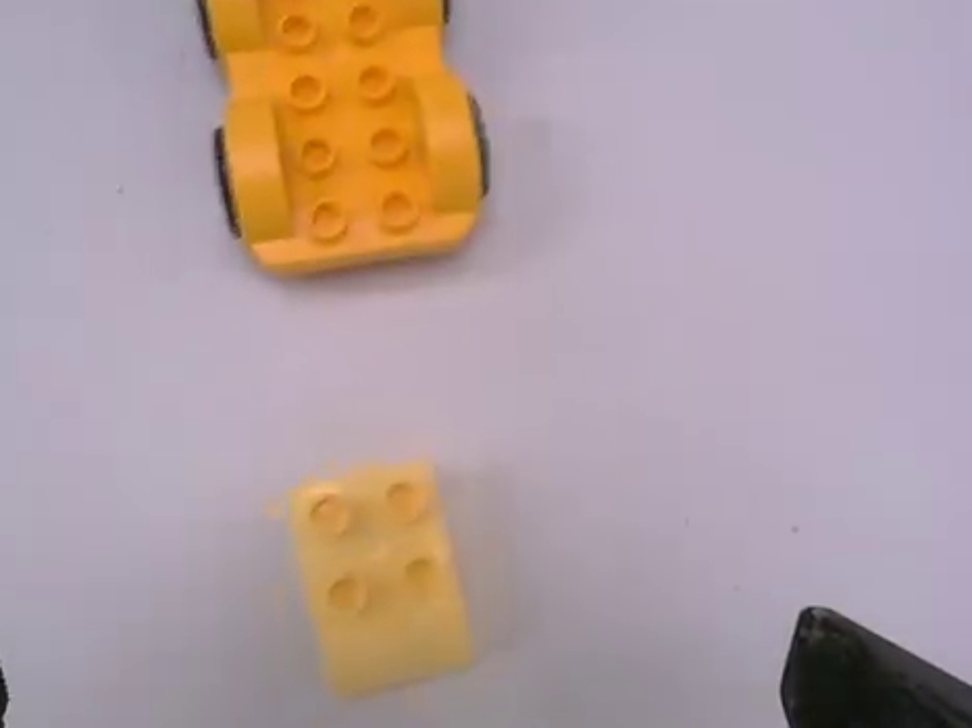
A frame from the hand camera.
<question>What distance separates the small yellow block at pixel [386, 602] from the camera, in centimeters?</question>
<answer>Close to 17.1 cm.</answer>
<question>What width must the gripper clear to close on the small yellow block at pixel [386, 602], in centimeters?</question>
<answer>About 3.2 cm across.</answer>
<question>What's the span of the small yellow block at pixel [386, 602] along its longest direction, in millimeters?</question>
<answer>Estimated 46 mm.</answer>
